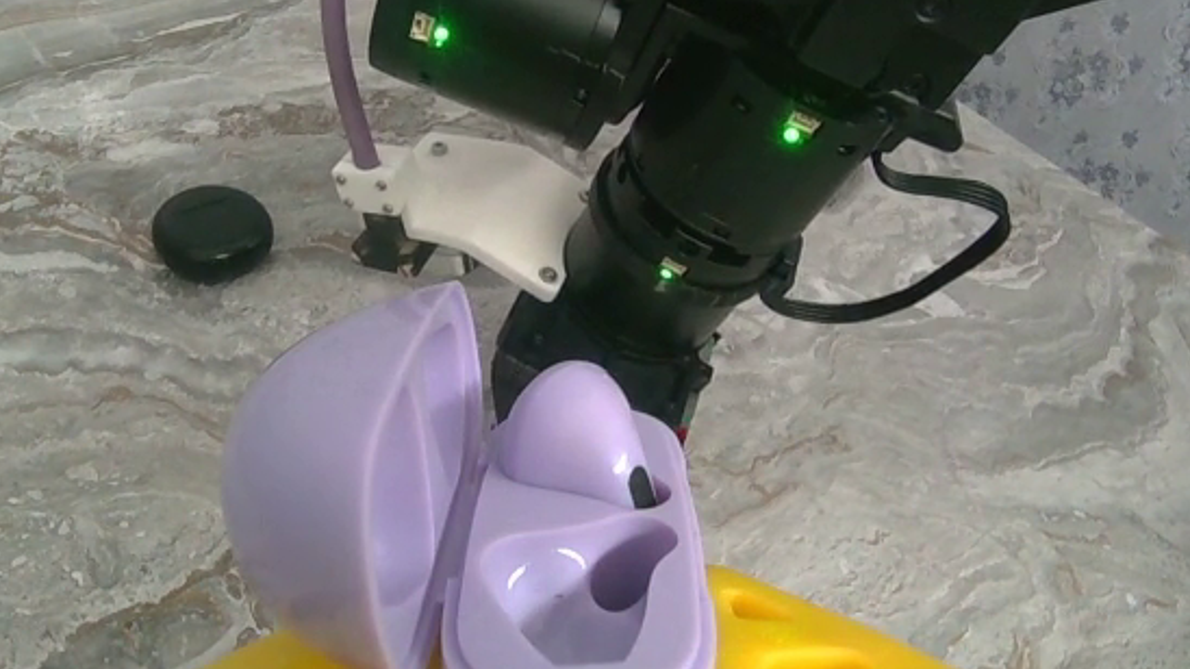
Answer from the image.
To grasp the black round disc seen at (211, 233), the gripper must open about 1.9 in.
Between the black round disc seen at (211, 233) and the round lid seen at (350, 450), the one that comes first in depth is the round lid.
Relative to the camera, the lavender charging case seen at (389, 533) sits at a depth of 2.4 in.
